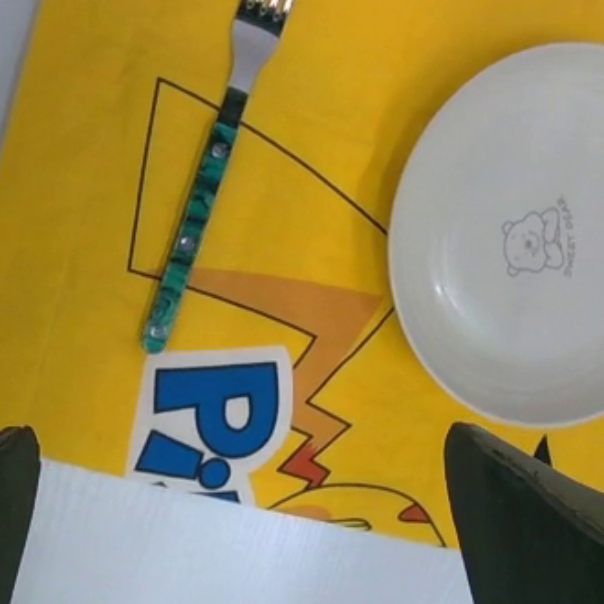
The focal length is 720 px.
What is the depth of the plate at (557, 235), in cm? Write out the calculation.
Physical size ≈ 19.9 cm
Opposite edges: (556, 44), (556, 425)
Apparent size = 425 - 44 = 381 px
Depth = focal length · physical size / apparent size = 720 · 19.9 / 381 = 37.6 cm
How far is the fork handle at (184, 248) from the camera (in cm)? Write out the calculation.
Physical size ≈ 13.3 cm
Opposite edges: (150, 352), (237, 90)
Apparent size = √((237 - 150)² + (352 - 90)²) = 276 px
Depth = focal length · physical size / apparent size = 720 · 13.3 / 276 = 34.7 cm
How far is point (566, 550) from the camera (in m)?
0.092
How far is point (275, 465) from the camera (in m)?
0.385
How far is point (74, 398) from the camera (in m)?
0.355
